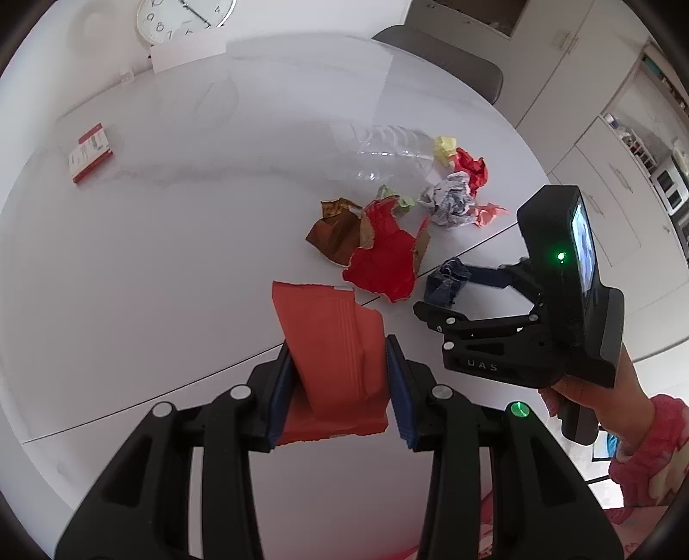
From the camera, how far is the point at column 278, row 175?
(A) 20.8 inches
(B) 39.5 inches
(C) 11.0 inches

C

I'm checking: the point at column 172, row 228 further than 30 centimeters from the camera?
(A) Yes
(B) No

B

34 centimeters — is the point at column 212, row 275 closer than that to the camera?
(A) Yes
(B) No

A

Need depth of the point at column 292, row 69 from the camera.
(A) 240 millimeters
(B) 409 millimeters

B

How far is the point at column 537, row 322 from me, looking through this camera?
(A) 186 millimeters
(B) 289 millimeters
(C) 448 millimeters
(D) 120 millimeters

D

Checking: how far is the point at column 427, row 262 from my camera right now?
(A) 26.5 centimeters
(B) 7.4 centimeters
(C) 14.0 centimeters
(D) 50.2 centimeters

A

